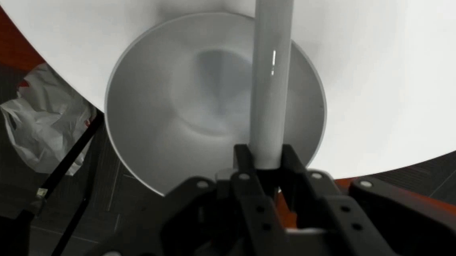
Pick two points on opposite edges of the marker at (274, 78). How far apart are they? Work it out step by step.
Real size ≈ 1.8 cm
Opposite edges: (252, 77), (287, 79)
Size in pixels = √((287 − 252)² + (79 − 77)²) = 35 px
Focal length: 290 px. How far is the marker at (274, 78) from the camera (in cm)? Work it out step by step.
Depth = focal length × real size ÷ size in pixels = 290 × 1.8 ÷ 35 = 14.9 cm
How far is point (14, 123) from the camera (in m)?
0.848
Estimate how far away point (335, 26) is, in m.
0.253
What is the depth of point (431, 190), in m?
1.352
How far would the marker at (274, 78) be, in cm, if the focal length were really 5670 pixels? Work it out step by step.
Depth = focal length × real size ÷ size in pixels = 5670 × 1.8 ÷ 35 = 291.6 cm
